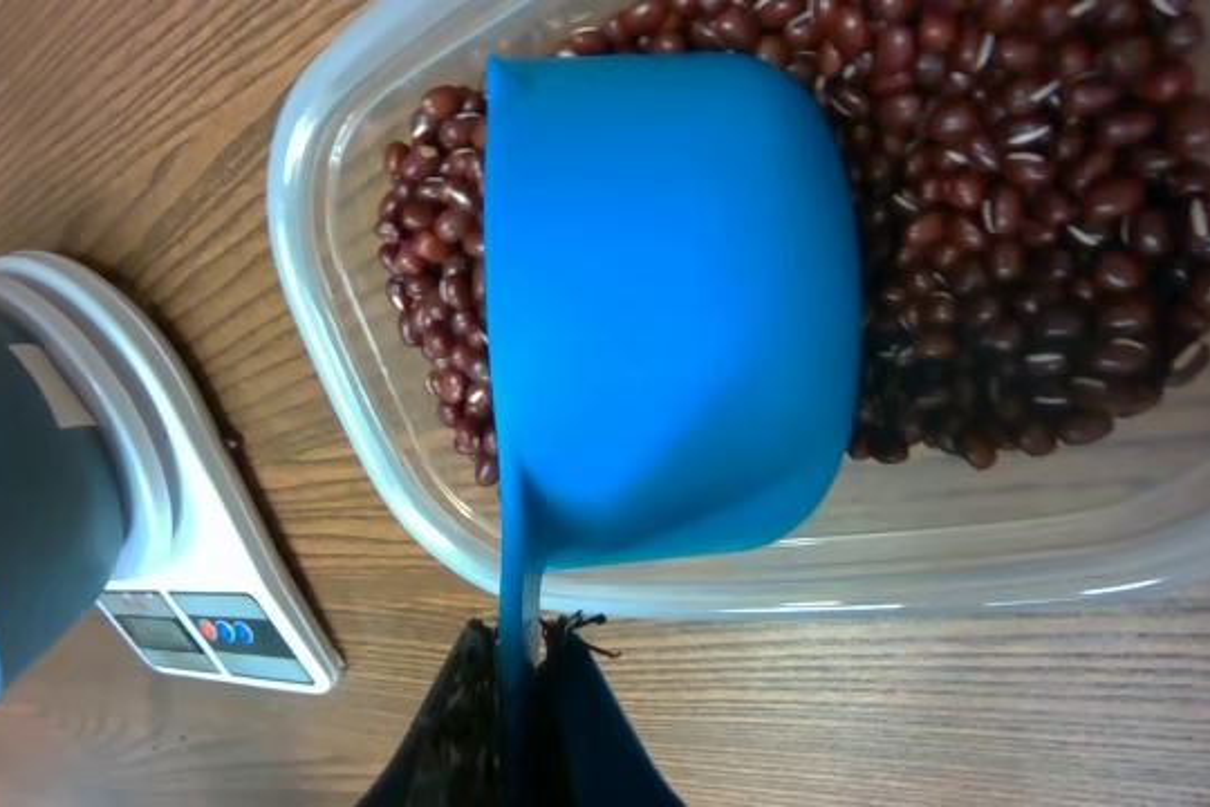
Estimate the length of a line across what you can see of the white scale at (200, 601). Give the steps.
Physical span ≈ 21.6 cm
Opposite edges: (17, 253), (248, 684)
Apparent span = sqrt((248 - 17)^2 + (684 - 253)^2) = 489 px
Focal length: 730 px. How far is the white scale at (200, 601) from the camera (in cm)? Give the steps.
Distance from the camera = focal length * physical span / apparent span = 730 * 21.6 / 489 = 32.2 cm
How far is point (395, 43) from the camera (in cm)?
11.5
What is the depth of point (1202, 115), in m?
0.093
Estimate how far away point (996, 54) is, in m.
0.103
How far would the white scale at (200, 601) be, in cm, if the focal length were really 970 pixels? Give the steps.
Distance from the camera = focal length * physical span / apparent span = 970 * 21.6 / 489 = 42.8 cm
